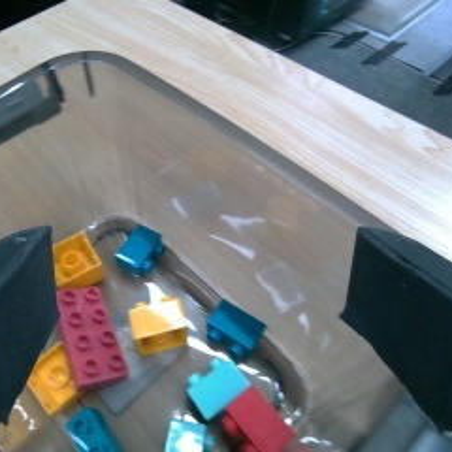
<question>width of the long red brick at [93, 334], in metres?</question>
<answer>About 0.030 m.</answer>
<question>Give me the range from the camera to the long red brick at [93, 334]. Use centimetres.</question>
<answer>About 24.6 cm.</answer>
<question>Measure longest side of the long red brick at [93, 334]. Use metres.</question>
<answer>About 0.064 m.</answer>
